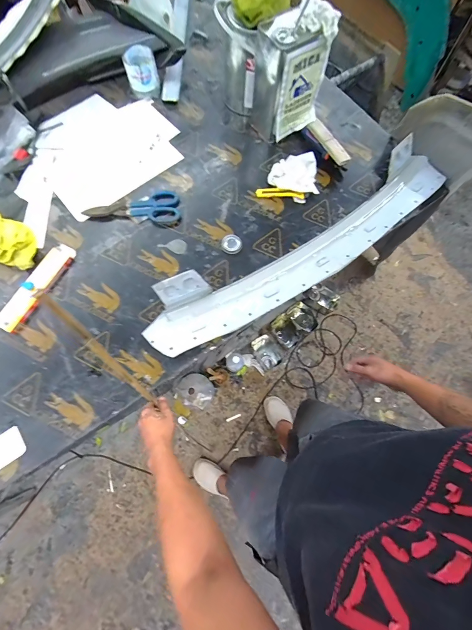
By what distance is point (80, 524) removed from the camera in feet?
4.133

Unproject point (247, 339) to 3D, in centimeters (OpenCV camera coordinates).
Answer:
(6.0, 12.6, 146.4)

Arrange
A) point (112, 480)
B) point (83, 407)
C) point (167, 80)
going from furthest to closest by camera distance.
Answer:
point (112, 480) > point (167, 80) > point (83, 407)

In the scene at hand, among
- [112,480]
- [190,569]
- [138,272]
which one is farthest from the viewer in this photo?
[112,480]

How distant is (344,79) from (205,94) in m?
0.594

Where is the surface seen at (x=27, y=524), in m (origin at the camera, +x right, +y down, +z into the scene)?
(-0.908, 0.910, 1.253)

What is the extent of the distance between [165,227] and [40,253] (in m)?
0.325

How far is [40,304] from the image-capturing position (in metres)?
0.692

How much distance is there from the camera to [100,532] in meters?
1.264

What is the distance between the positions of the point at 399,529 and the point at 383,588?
49 millimetres

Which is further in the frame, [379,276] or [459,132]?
[379,276]

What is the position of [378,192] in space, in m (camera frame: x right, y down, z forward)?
(0.386, -0.331, 0.780)

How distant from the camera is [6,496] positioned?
1224mm

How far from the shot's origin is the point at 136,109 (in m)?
0.897

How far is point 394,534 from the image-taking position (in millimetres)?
220

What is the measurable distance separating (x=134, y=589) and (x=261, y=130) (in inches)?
71.38

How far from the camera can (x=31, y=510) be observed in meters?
1.271

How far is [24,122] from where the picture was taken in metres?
0.780

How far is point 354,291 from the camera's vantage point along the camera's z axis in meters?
1.621

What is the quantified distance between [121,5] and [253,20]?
46.0 centimetres

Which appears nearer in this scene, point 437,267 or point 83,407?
point 83,407

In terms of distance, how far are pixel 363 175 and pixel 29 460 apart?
41.79 inches
